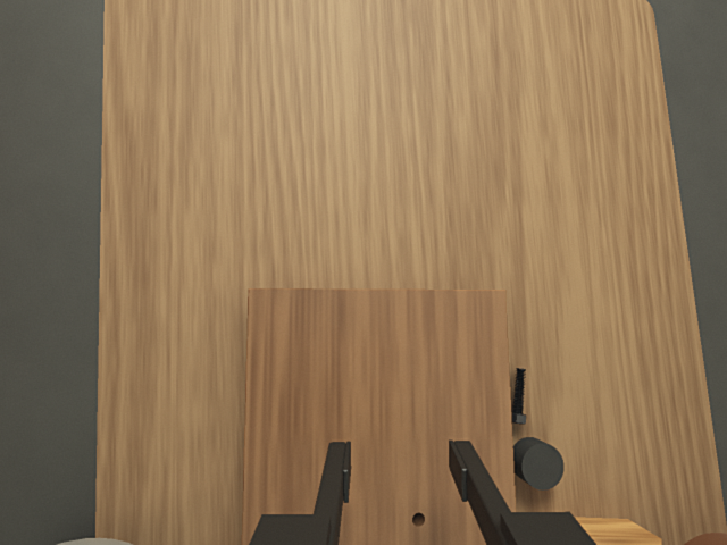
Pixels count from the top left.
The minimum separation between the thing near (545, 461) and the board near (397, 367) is 0.2 inches.
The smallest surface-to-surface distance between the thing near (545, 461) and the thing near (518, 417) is 0.3 inches.
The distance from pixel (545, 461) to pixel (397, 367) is 3.2 inches.
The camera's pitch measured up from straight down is 10 deg.
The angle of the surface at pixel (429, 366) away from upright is 90 deg.
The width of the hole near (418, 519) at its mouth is 0.2 inches.
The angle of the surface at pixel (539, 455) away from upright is 90 deg.
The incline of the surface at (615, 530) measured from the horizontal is 90 deg.
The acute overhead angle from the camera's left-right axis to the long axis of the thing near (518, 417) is 83 deg.
